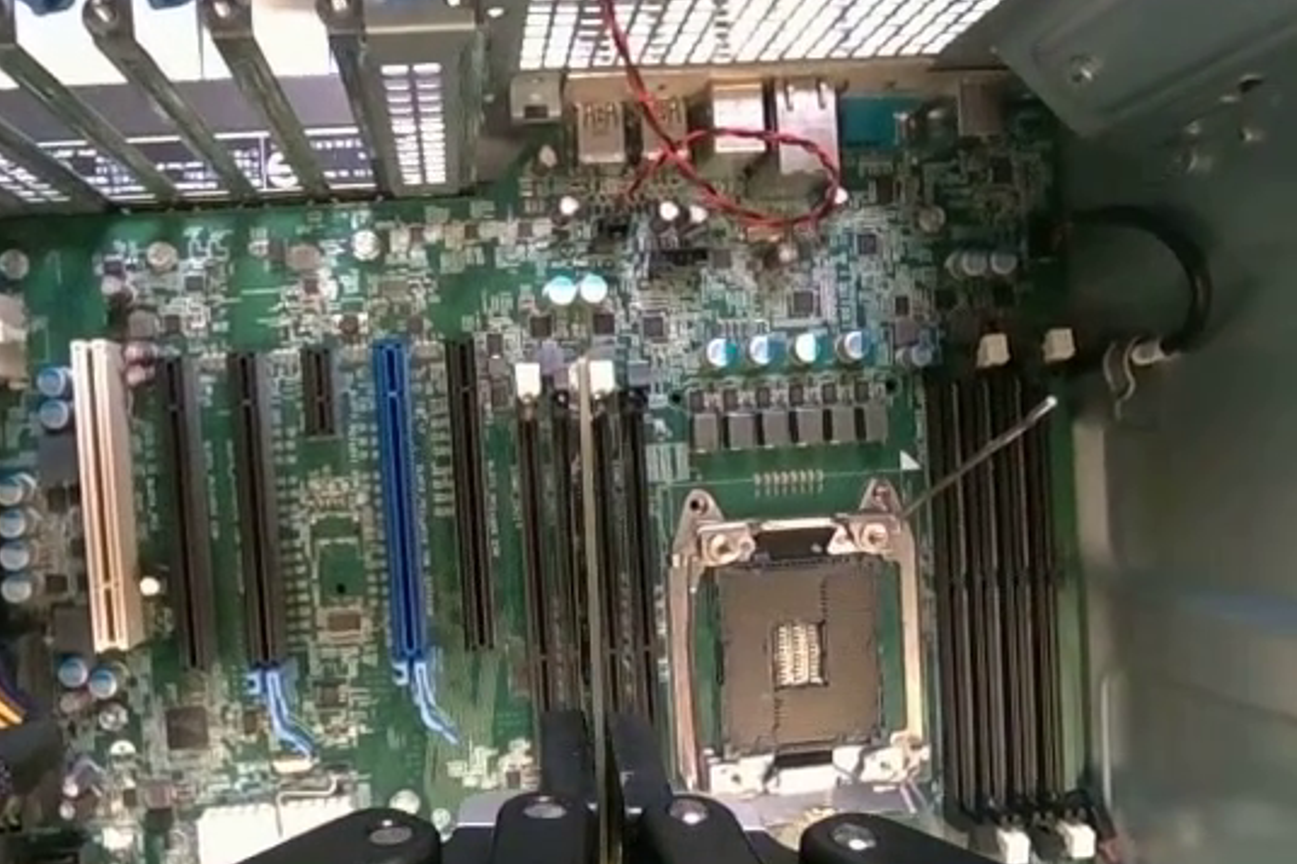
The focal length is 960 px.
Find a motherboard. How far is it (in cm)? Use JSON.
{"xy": [342, 458], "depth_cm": 28.2}
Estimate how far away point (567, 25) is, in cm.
21.8
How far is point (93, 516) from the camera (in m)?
0.262
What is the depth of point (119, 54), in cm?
17.3
